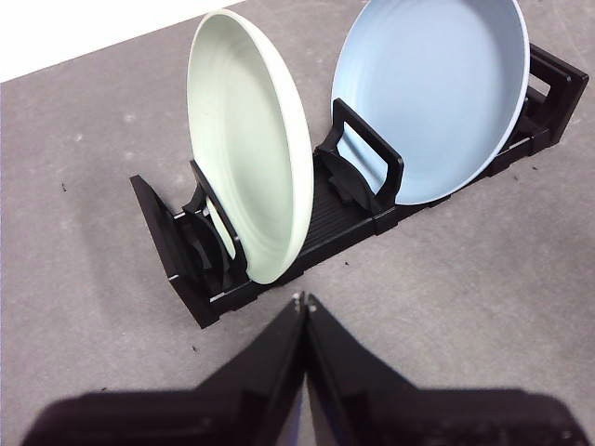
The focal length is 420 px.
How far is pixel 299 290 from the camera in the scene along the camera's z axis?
0.370 meters

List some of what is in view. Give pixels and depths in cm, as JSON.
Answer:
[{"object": "blue plate", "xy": [437, 88], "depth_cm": 38.2}, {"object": "rack", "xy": [330, 214], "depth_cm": 40.9}, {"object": "green plate", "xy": [256, 139], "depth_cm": 34.2}]

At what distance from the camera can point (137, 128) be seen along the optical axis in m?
0.530

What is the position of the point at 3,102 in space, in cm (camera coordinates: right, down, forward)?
(-42.4, -17.1, 59.5)

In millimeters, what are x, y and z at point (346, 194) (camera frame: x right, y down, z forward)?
(41, -28, 411)

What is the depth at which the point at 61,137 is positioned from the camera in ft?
1.746

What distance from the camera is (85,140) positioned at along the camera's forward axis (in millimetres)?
524

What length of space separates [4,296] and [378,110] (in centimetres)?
40.0

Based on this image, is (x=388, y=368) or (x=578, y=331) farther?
(x=578, y=331)

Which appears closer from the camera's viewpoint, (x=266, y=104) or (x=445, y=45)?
(x=266, y=104)

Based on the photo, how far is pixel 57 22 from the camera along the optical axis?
613 mm

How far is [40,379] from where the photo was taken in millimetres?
341

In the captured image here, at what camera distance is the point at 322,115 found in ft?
1.694

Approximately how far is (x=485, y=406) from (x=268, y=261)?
11.14 inches

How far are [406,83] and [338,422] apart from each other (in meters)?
0.383

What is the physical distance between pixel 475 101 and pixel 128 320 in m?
0.348

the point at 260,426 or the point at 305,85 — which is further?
the point at 305,85

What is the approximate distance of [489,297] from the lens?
346mm
